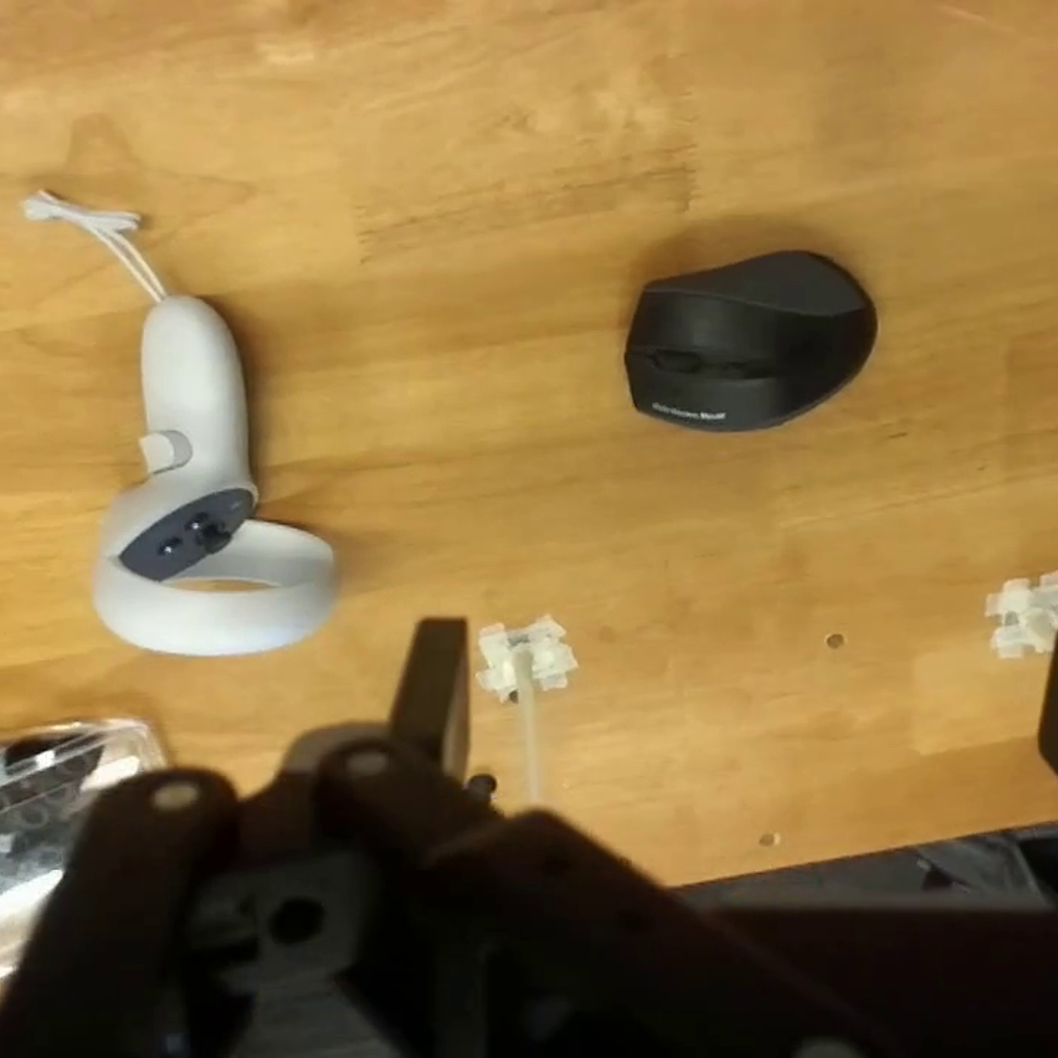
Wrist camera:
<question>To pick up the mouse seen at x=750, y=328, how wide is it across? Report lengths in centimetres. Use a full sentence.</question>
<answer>Edge to edge, the mouse seen at x=750, y=328 spans 7 cm.</answer>
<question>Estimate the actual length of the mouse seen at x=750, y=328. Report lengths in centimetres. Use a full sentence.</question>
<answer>The physical length of the mouse seen at x=750, y=328 comes to roughly 10 cm.</answer>
